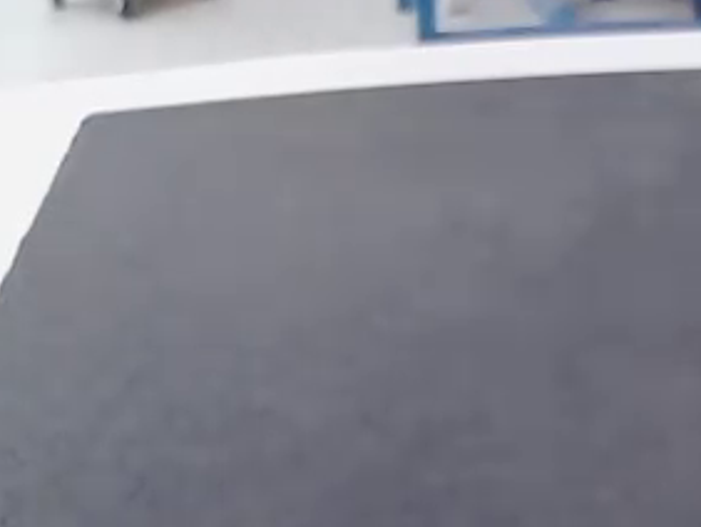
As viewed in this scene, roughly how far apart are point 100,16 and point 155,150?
400.7cm

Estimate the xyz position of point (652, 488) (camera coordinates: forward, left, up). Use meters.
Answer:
(0.485, -0.109, -0.081)

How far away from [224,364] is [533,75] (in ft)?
1.521

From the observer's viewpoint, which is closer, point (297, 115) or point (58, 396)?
point (58, 396)

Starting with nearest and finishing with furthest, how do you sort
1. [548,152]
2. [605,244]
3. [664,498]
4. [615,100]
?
[664,498] → [605,244] → [548,152] → [615,100]

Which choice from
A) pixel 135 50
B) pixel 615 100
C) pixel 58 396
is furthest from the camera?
pixel 135 50

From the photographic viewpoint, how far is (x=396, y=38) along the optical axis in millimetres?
4062

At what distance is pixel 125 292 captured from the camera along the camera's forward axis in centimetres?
68.5

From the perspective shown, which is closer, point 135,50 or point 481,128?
point 481,128

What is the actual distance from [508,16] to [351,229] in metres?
3.339

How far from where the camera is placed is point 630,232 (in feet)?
2.310

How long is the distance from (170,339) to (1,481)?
13.0 cm

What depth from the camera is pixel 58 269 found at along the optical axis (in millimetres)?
723

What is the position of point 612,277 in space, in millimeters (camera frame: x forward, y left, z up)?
(654, -126, -6)

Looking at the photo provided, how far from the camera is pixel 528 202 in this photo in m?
0.753

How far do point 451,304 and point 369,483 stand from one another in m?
0.154

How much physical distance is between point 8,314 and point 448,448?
0.877 ft

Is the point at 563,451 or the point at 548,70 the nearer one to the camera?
the point at 563,451

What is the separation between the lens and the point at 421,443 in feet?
1.730

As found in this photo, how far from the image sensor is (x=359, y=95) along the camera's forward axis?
96.9cm

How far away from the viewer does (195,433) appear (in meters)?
0.550

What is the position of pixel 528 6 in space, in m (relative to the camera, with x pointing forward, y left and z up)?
(4.078, -0.524, 0.785)

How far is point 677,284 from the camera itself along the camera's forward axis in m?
0.645
